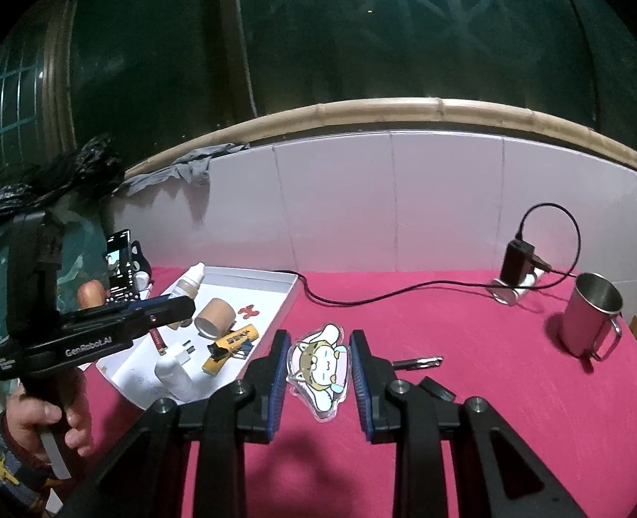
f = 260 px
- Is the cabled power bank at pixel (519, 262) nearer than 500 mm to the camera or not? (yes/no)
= Yes
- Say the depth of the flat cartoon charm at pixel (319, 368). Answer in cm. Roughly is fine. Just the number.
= 10
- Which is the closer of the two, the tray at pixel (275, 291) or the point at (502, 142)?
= point at (502, 142)
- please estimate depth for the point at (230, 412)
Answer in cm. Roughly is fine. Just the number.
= 6
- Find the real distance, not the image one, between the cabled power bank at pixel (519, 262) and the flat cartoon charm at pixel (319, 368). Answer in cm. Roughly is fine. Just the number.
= 36
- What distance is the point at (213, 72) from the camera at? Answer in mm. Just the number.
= 453
